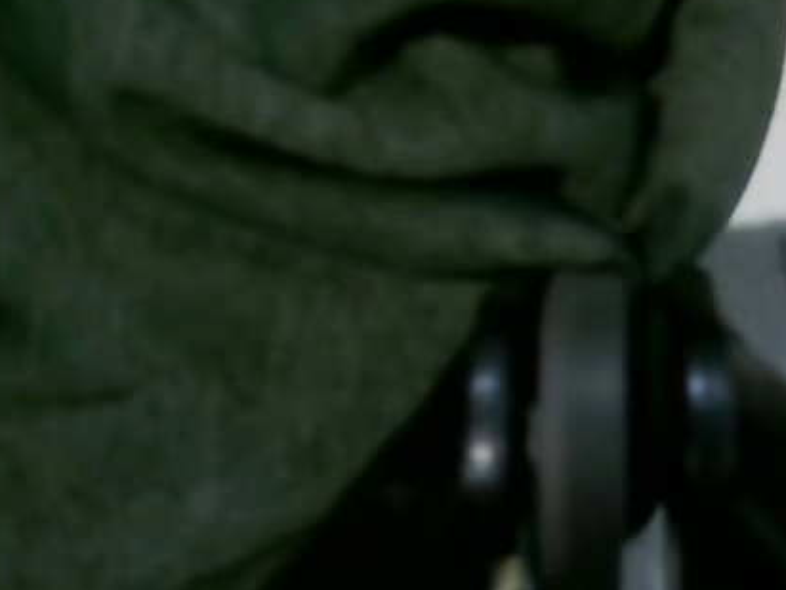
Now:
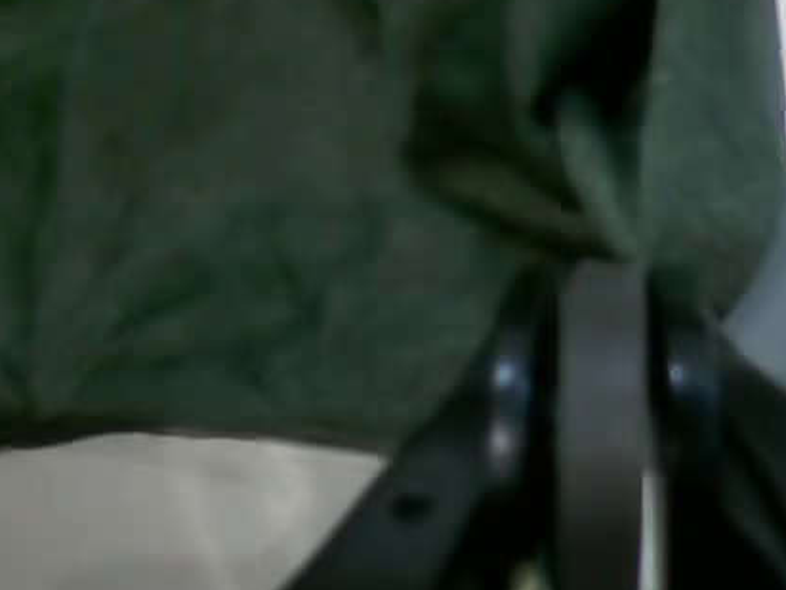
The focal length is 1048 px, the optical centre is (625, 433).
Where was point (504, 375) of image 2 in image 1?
on the gripper
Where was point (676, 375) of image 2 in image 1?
on the gripper
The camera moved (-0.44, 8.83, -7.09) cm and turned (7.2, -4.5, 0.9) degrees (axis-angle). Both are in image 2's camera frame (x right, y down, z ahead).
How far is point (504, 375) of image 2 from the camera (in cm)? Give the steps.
Match in image 1: it moves with the camera, so can't triangulate
Depth ≈ 9.5 cm
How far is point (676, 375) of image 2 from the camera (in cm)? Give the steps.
Match in image 1: it moves with the camera, so can't triangulate
Depth ≈ 9.5 cm
